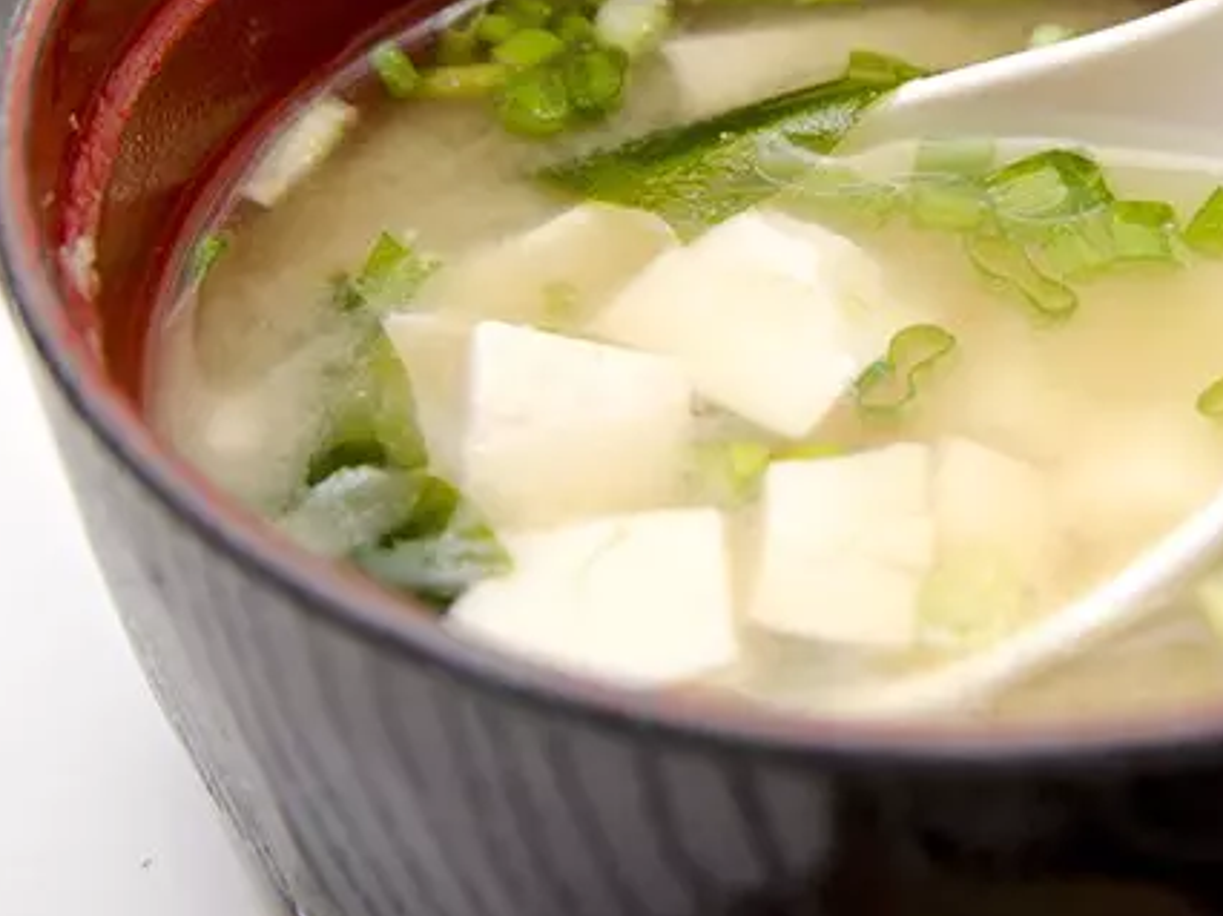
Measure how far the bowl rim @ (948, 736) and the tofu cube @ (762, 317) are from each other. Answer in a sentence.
The distance separating the bowl rim @ (948, 736) and the tofu cube @ (762, 317) is roughly 7.0 cm.
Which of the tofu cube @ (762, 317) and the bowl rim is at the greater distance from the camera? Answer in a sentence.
Between the bowl rim and the tofu cube @ (762, 317), the one that lies farther from the camera is the tofu cube.
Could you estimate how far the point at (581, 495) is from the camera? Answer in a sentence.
From the lens, the point at (581, 495) is about 23.5 cm away.
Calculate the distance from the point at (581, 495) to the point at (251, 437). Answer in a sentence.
The real-world distance between the point at (581, 495) and the point at (251, 437) is approximately 2.6 cm.
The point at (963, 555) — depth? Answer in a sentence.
The point at (963, 555) lies at roughly 23.4 cm from the camera.
